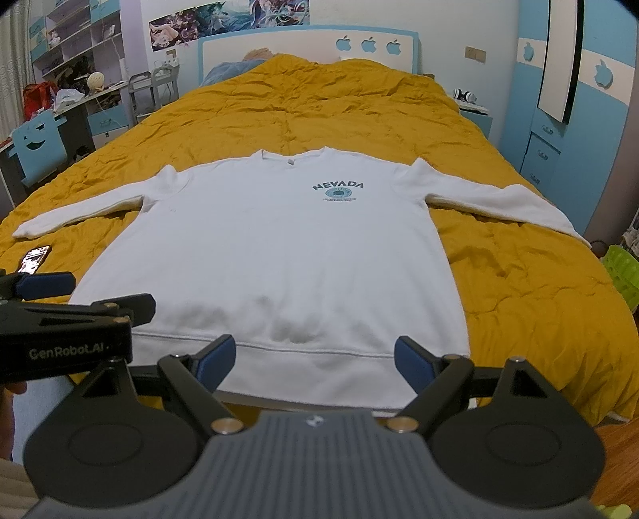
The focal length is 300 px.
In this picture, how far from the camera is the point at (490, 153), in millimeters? Maybe 817 millimeters.
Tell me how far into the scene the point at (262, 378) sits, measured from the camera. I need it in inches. Its depth is about 10.5 inches.
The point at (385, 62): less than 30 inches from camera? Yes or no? no
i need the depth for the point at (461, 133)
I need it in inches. The depth is 36.6 inches.
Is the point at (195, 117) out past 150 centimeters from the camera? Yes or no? no
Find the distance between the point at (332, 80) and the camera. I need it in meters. It's roughly 1.390 meters from the lens.
